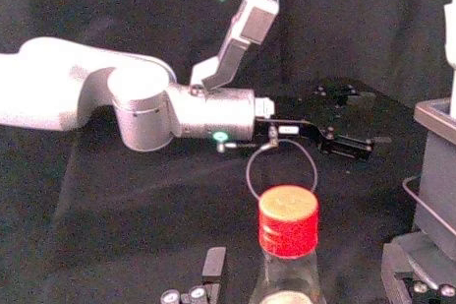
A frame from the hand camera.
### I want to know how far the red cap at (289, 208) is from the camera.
~187 mm

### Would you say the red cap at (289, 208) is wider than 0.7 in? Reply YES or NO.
YES

